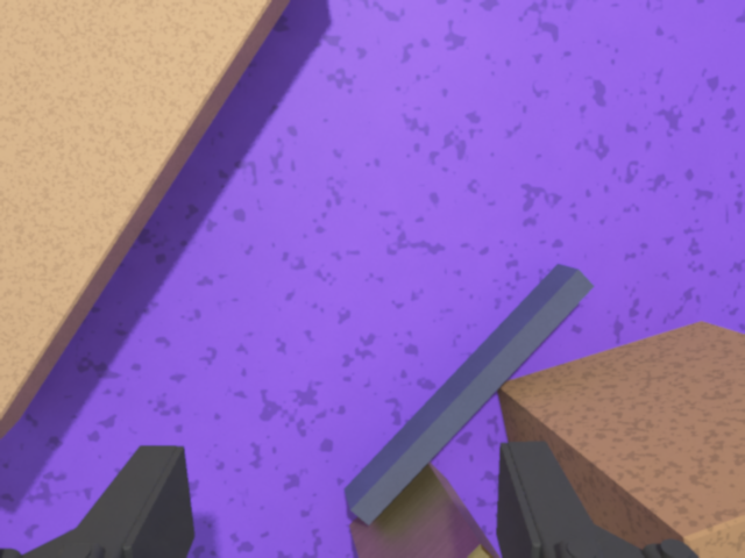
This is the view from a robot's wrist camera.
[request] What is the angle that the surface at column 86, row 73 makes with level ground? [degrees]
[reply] 0
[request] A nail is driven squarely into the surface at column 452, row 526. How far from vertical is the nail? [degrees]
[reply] 90
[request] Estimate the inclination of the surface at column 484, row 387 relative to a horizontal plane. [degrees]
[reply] 0
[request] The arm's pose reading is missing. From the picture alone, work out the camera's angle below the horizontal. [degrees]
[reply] 76
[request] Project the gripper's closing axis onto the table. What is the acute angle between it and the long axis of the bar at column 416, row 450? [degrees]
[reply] 44
